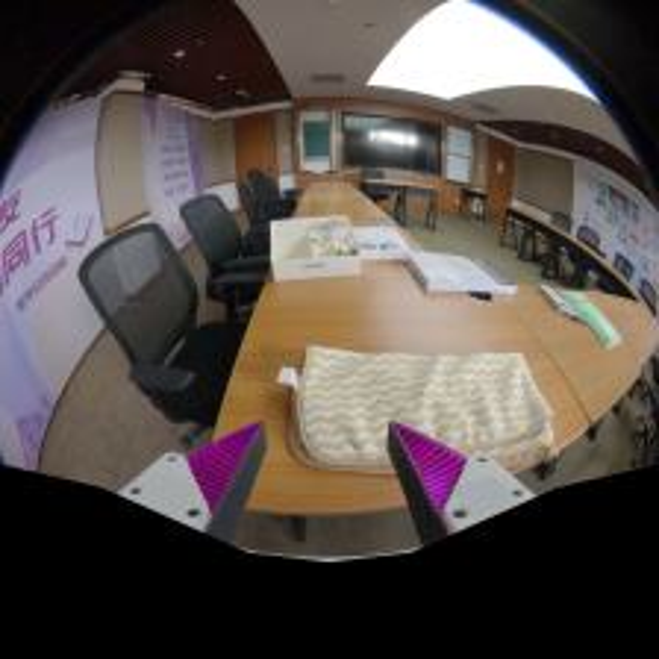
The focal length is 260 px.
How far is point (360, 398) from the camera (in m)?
0.299
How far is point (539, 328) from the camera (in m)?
0.444
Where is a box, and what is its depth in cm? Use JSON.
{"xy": [292, 251], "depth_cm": 65.7}
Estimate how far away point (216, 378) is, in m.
0.793
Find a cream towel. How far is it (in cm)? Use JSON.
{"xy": [345, 407], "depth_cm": 28.9}
